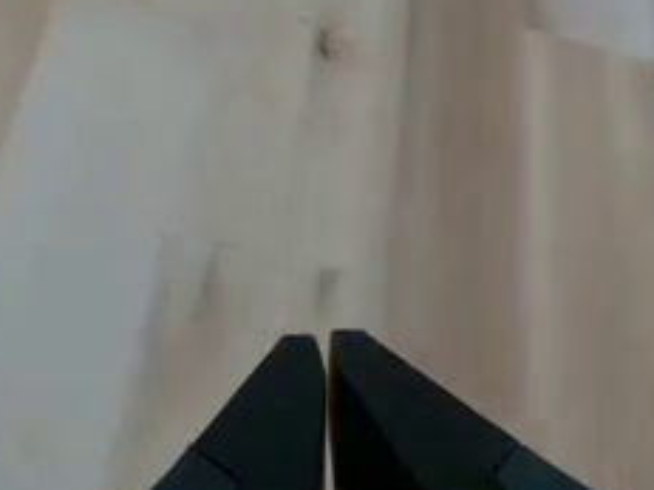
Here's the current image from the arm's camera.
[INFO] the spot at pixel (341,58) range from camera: 26.0 cm
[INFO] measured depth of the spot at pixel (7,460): 17.4 cm
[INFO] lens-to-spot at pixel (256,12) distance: 26.1 cm
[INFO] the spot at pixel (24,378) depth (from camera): 18.4 cm
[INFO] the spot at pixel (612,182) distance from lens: 26.3 cm
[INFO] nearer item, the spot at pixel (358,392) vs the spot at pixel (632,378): The spot at pixel (358,392)
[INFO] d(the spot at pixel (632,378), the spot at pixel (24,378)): 14.2 cm
